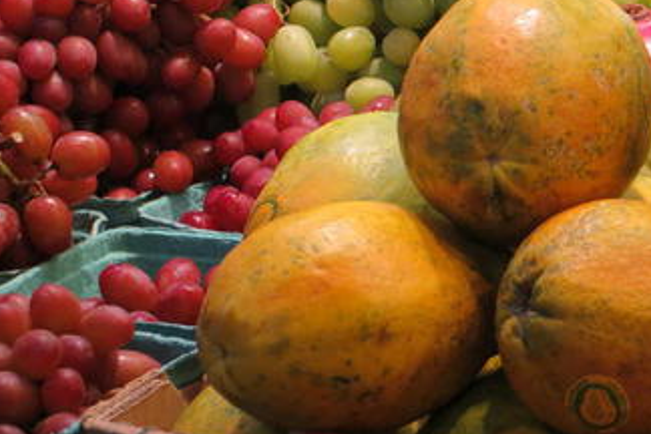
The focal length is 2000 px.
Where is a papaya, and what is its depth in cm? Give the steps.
Location: (344, 320)
Edges: (197, 330), (491, 308)
Size in the image = √((491 - 197)² + (330 - 308)²) = 295 px
Real size ≈ 12.5 cm
Distance = focal length × real size / size in the image = 2000 × 12.5 / 295 = 84.7 cm
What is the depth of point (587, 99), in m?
0.881
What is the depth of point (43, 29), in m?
1.292
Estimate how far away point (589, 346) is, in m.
0.831
